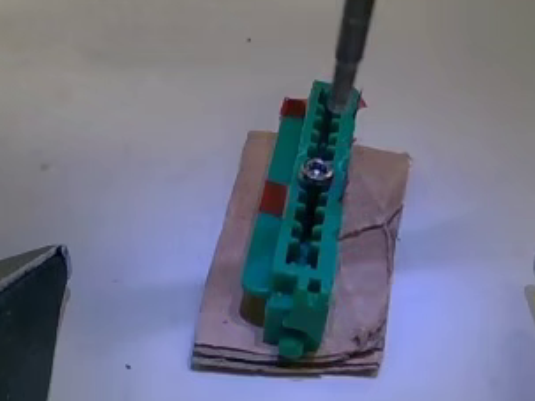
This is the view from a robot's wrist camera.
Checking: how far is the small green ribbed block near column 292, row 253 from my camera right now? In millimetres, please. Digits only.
91
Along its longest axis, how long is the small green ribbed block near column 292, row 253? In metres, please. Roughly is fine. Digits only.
0.04
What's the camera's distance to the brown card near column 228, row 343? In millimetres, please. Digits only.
96
